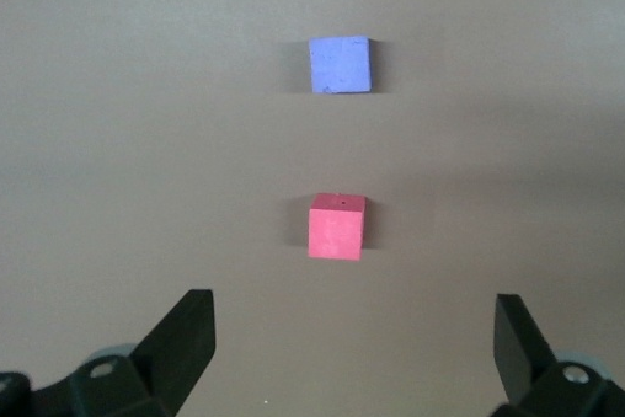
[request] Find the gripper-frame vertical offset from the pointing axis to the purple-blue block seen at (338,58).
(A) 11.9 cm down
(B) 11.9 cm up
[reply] B
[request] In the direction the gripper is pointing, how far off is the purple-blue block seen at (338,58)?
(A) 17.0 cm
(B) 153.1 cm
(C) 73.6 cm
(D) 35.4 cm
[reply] D
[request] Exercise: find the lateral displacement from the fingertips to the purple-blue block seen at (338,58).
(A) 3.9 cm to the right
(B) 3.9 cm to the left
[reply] B
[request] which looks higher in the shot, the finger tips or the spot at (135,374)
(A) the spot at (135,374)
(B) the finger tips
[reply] B
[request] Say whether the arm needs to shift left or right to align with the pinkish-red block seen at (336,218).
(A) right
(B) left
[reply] B
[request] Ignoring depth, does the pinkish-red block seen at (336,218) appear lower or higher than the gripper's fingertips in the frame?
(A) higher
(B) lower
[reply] A
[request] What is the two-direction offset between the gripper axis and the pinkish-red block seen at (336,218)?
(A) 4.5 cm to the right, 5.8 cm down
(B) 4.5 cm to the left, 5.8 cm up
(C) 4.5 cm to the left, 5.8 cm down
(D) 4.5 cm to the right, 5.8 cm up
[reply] C
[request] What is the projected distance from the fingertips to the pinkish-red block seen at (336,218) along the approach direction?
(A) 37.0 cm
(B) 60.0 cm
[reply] A
